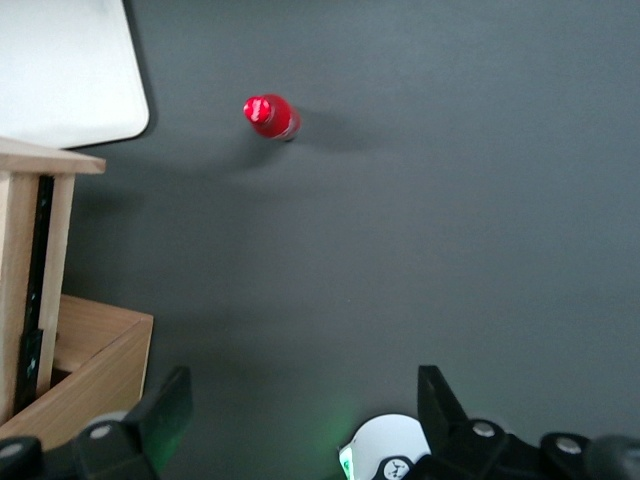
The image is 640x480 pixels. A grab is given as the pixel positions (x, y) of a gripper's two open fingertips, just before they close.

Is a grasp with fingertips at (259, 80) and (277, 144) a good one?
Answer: Yes

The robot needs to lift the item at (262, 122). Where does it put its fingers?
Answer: [[253, 139], [283, 93]]

